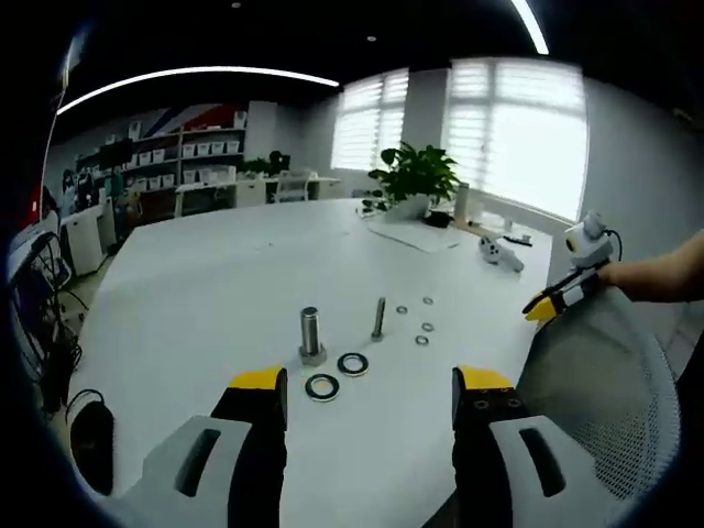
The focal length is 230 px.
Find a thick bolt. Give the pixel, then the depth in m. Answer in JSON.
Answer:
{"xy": [310, 333], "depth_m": 0.233}

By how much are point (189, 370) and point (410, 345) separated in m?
0.28

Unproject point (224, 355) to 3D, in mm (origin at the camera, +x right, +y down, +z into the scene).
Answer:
(-170, 106, 230)

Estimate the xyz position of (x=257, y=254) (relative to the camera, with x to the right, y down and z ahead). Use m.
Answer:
(-0.254, -0.031, 0.509)

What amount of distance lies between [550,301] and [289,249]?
22.22 inches

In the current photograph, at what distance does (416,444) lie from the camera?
0.532 ft

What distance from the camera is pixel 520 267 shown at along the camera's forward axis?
1.874 ft

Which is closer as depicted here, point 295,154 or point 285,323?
point 285,323

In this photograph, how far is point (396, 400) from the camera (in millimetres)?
210

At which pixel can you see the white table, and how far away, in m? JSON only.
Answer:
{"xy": [220, 275], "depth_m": 0.397}

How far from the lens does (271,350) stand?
0.837 feet

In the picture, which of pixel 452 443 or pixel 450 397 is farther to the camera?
pixel 450 397

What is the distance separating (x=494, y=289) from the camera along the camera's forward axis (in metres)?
0.46

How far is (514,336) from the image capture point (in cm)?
31.5

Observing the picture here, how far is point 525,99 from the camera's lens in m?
1.51

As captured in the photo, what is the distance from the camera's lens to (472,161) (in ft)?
7.26

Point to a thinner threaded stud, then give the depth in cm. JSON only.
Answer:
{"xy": [378, 317], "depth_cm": 28.3}

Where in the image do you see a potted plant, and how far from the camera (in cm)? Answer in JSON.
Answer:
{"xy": [416, 176], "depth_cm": 95.4}

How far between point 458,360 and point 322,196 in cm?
340.3

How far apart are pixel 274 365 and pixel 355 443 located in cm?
12.7

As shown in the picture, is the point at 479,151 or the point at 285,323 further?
the point at 479,151
